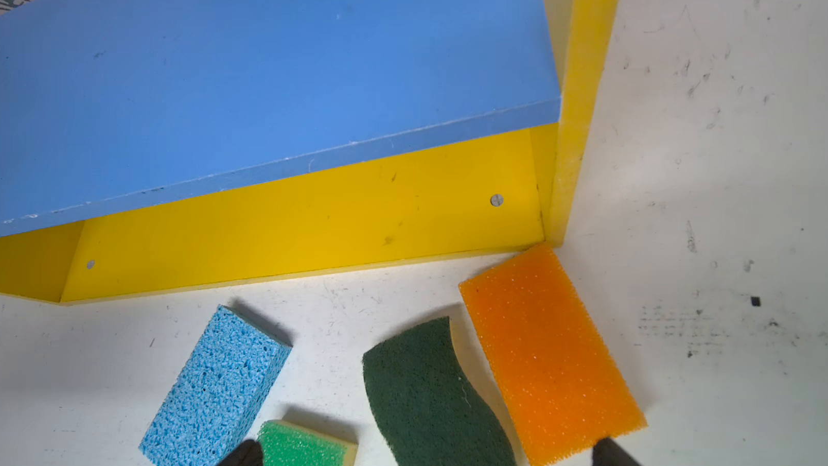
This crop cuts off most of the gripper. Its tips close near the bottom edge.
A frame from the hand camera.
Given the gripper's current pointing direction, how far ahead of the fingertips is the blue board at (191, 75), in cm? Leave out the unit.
15.0
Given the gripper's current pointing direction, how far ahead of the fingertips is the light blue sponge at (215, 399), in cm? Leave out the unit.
13.5
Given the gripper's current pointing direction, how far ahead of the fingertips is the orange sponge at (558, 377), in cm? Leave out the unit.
9.2
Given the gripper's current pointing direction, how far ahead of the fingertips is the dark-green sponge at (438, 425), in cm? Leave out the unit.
8.4
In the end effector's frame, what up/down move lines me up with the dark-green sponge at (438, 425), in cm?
down by 9.3
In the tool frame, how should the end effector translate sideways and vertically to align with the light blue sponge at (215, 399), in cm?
left by 16.4 / down by 12.8
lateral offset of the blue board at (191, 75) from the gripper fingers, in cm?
left by 12.7
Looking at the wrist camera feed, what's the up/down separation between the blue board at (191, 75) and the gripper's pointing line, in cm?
up by 8.5
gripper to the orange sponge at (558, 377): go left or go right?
right
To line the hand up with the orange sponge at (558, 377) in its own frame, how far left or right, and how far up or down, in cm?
right by 8.0 / down by 6.6
